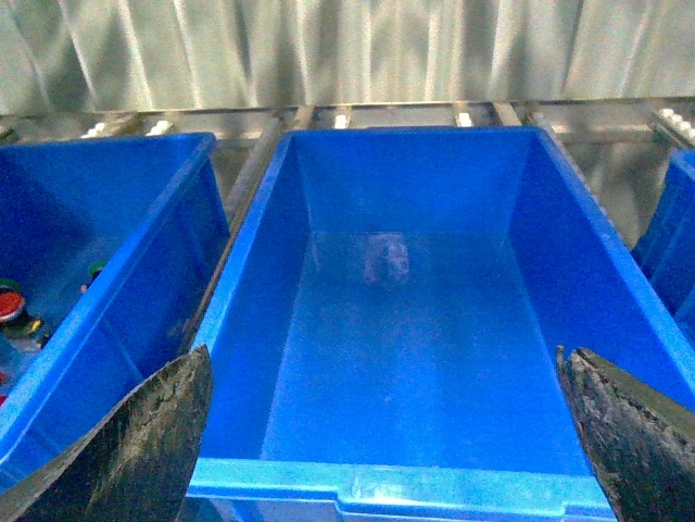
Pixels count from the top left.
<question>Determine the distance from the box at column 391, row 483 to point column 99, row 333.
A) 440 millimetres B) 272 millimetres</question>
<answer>B</answer>
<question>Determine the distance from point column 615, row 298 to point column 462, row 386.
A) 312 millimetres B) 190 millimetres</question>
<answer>B</answer>
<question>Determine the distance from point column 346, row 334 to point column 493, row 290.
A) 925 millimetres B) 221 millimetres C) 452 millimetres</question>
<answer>B</answer>
